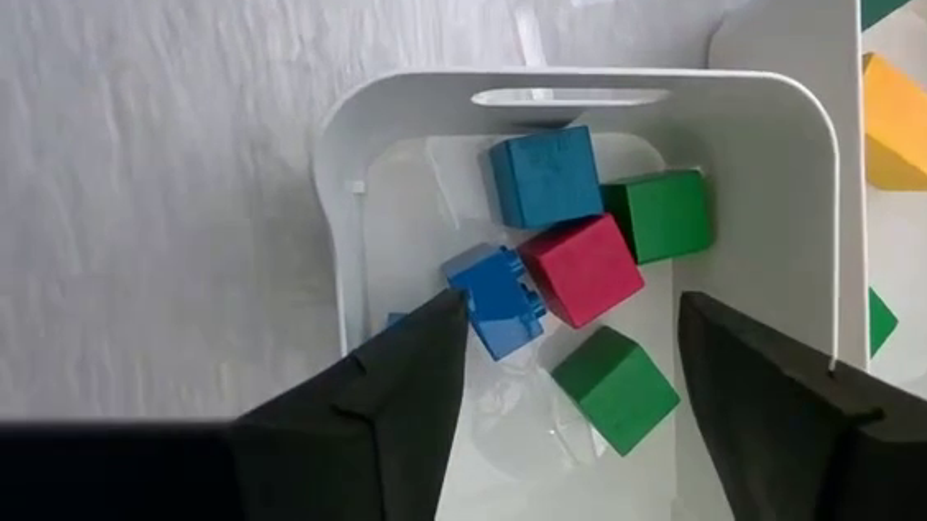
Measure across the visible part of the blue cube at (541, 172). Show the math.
Real size ≈ 3.2 cm
Edges: (534, 133), (552, 225)
Size in pixels = √((552 − 534)² + (225 − 133)²) = 94 px
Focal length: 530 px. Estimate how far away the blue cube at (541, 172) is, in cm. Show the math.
Depth = focal length × real size ÷ size in pixels = 530 × 3.2 ÷ 94 = 18.0 cm
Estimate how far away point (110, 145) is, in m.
0.18
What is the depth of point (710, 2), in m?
0.23
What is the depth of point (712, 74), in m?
0.14
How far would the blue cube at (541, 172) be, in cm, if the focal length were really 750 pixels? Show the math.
Depth = focal length × real size ÷ size in pixels = 750 × 3.2 ÷ 94 = 25.5 cm
